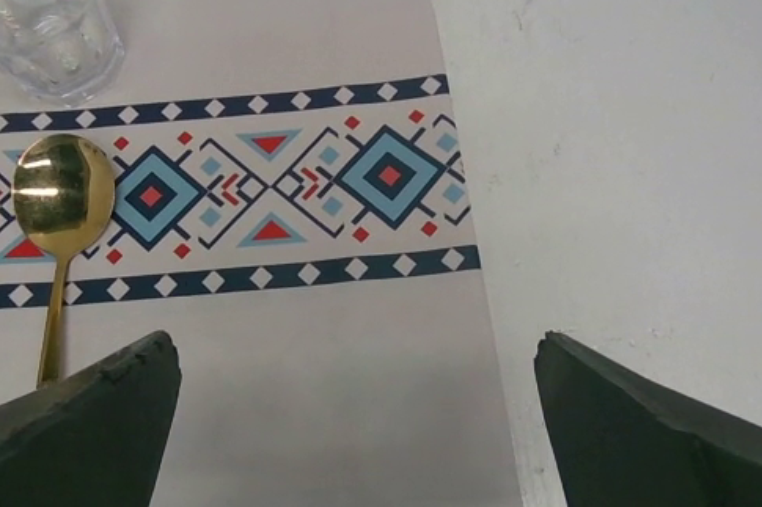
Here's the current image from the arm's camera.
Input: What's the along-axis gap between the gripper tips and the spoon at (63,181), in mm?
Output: Still 89 mm.
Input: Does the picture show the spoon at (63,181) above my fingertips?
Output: Yes.
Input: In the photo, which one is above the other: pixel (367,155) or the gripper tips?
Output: In the photo, pixel (367,155) is above the gripper tips.
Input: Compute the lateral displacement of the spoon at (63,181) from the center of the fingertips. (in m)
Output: Around 0.110 m left.
